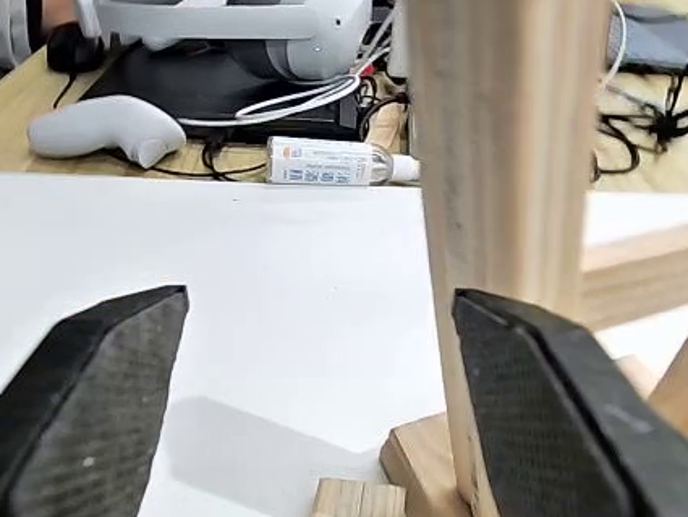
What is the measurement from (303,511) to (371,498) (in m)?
0.033

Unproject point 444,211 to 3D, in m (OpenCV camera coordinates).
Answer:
(0.021, -0.010, 0.106)

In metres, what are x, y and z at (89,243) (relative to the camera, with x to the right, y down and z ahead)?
(-0.174, -0.010, 0.330)

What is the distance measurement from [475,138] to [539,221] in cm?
2.1

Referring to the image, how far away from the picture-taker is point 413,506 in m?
0.199

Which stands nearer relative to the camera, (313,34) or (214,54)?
(313,34)

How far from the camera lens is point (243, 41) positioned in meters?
0.457

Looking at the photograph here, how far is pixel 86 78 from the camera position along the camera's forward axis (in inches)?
21.19

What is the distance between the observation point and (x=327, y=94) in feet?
1.517

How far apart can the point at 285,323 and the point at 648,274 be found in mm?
194

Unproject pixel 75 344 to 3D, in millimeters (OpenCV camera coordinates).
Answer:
(-37, 12, 66)

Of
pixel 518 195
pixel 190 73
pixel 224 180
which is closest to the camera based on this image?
pixel 518 195

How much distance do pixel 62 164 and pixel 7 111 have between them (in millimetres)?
135

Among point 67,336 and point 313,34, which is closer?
point 67,336

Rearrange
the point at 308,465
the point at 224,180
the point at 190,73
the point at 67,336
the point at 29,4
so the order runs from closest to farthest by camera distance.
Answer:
the point at 67,336 < the point at 308,465 < the point at 224,180 < the point at 190,73 < the point at 29,4

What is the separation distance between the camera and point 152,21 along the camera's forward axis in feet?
1.463

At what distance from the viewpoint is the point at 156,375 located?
0.269ft

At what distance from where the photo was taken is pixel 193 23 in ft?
1.446

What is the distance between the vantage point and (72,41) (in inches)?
21.24

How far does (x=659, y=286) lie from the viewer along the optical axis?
0.139 m

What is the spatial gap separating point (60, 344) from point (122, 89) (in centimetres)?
48.4

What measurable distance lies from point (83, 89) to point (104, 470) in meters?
0.557

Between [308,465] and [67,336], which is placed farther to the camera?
[308,465]
